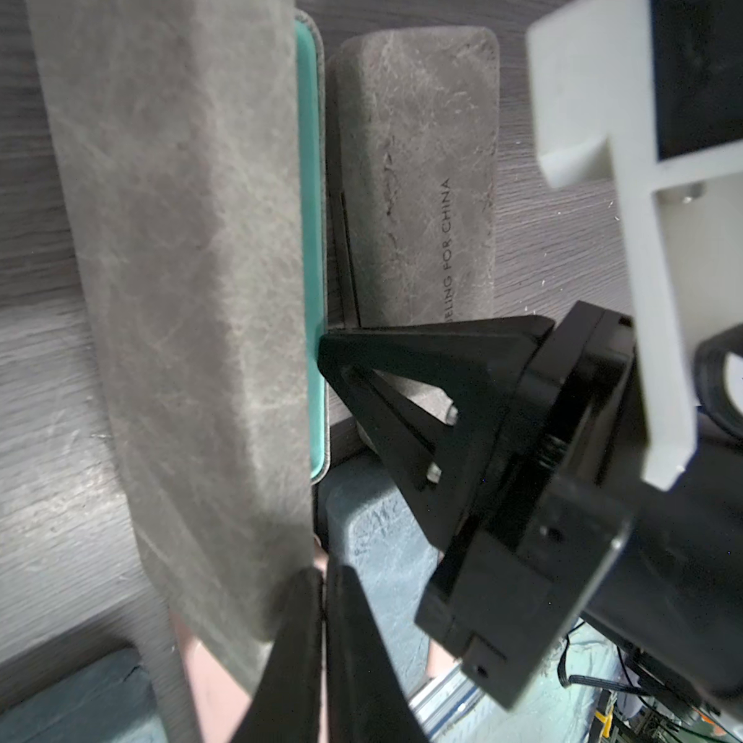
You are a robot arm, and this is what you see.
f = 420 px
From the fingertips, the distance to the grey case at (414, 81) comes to 14.2 cm.
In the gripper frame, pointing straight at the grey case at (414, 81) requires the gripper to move up.
